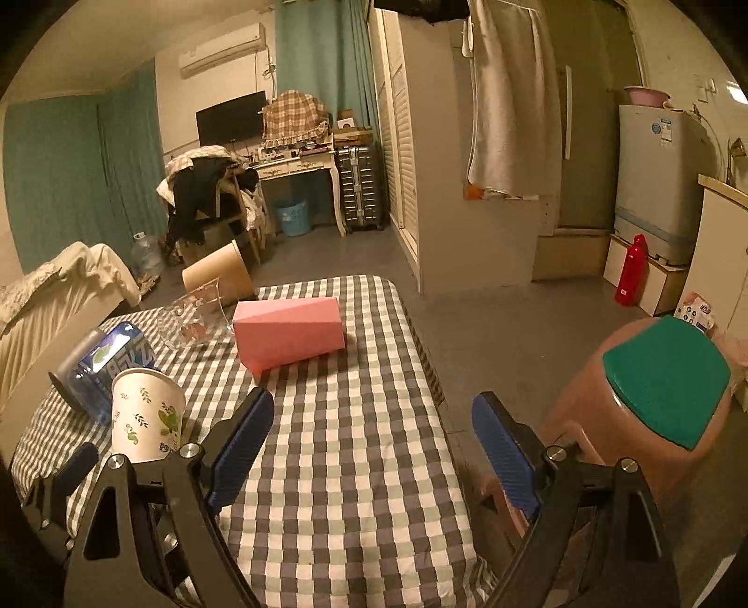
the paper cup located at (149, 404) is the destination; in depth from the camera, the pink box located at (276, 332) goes closer
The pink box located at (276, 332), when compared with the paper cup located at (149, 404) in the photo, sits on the right.
